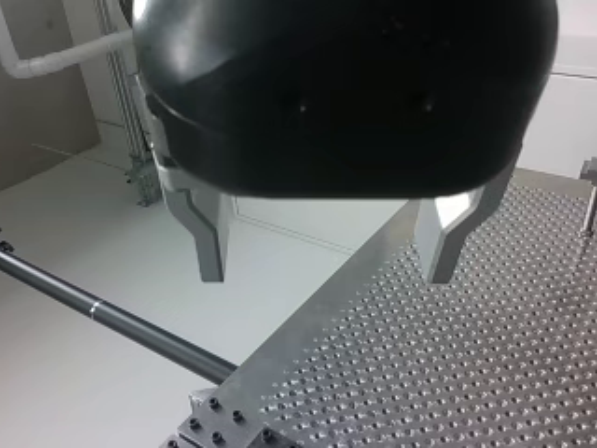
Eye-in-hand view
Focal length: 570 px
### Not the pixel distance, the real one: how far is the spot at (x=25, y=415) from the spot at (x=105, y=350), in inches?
10.9 in.

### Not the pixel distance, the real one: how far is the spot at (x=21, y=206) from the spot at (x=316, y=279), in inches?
53.6 in.

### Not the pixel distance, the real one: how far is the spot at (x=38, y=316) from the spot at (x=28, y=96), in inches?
41.9 in.

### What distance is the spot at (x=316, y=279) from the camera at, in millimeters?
1823 mm.

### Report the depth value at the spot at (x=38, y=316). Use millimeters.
1815 mm.

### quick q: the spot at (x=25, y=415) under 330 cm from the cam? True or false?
True.

